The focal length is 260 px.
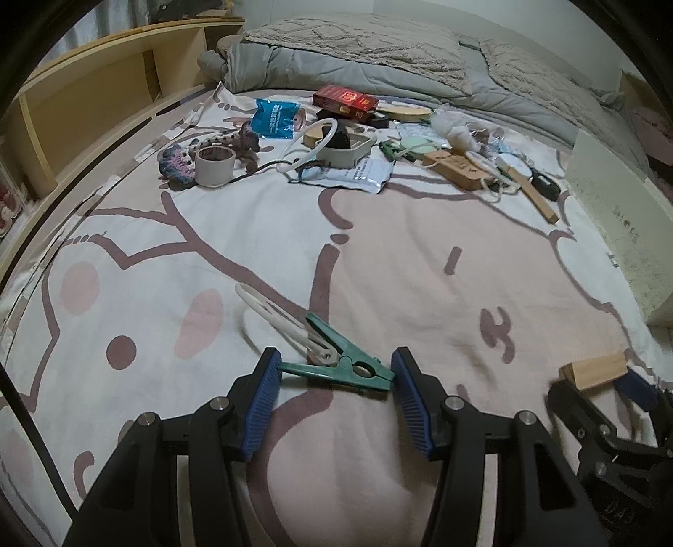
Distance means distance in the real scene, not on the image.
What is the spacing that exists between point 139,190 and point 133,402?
0.775 feet

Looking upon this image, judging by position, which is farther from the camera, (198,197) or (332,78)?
(332,78)

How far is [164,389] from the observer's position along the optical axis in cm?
10.8

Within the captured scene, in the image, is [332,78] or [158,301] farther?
[332,78]

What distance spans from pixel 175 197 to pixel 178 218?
40mm

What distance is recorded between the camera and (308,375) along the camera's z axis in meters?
0.112

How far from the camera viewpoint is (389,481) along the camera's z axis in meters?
0.087

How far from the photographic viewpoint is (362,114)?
31.3 centimetres

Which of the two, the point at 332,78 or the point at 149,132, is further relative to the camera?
the point at 332,78

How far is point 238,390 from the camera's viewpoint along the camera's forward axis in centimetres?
8.4

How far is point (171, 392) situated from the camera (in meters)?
0.107

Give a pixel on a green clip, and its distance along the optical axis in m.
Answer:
(340, 369), 0.113 m

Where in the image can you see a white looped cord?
(278,316)

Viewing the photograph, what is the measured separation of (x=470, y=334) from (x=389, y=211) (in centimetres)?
11.9

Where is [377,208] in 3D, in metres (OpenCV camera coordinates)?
(0.036, -0.066, 0.205)

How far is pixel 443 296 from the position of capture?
0.486ft

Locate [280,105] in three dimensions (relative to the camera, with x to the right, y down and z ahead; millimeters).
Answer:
(-77, -261, 297)

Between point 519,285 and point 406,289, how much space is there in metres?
0.092

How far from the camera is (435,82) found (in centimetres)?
51.3
